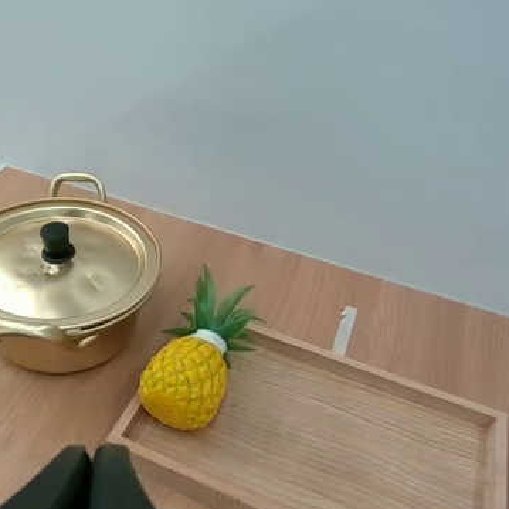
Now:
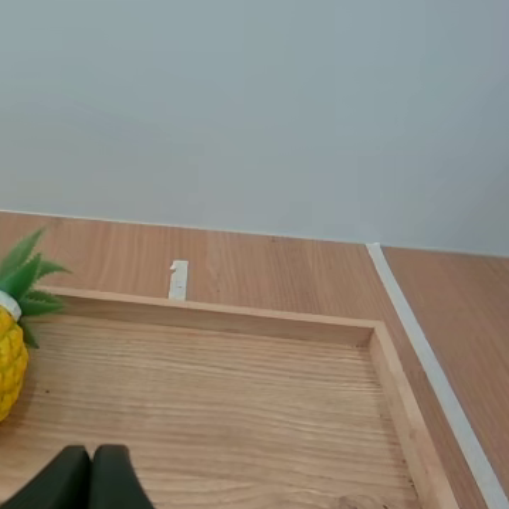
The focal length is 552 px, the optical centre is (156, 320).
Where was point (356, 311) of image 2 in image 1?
[492, 390]
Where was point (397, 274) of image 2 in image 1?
out of view
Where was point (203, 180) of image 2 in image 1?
[388, 241]
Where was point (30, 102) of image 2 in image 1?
[258, 157]
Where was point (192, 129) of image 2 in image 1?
[389, 201]
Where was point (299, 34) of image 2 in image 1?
[507, 147]
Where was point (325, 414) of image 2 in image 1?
[430, 477]
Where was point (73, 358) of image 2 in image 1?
[253, 382]
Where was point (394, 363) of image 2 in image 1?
[501, 454]
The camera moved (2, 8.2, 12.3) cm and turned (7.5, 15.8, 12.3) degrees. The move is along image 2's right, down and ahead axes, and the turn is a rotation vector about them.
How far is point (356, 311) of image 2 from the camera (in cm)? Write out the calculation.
Same point in image 1: (492, 390)
Lens distortion: small
Corrected for the turn = (492, 390) rotated by (-7.5, -15.8, -12.3) degrees = (327, 401)
Shift in y = 401 - 311 = 90 px
Pixels from centre = 401 - 320 = 81 px
Depth = (focal length × move down - pixels from centre × move ahead) / shift = (552 × 8.2 - 81 × 12.3) / 90 = (4526.4 - 996.3) / 90 = 3530.1 / 90 = 39.2 cm
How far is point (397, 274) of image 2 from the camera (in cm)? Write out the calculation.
Same point in image 1: out of view, so can't triangulate
Depth by eye ≈ 43.5 cm
